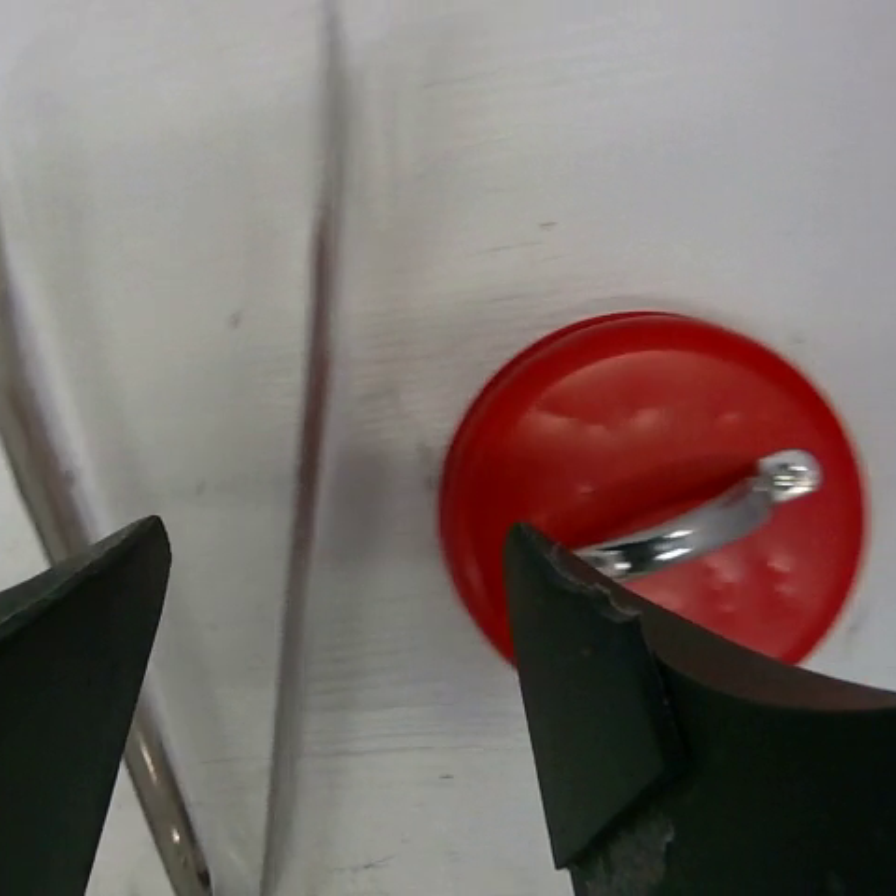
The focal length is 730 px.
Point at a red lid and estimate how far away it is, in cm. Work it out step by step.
Location: (654, 482)
Endpoints: (439, 488), (863, 488)
Size in the image = 863 - 439 = 424 px
Actual size ≈ 10.5 cm
Depth = focal length * actual size / size in the image = 730 * 10.5 / 424 = 18.1 cm
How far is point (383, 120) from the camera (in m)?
0.204
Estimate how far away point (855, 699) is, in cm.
6.5
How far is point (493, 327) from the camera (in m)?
0.206
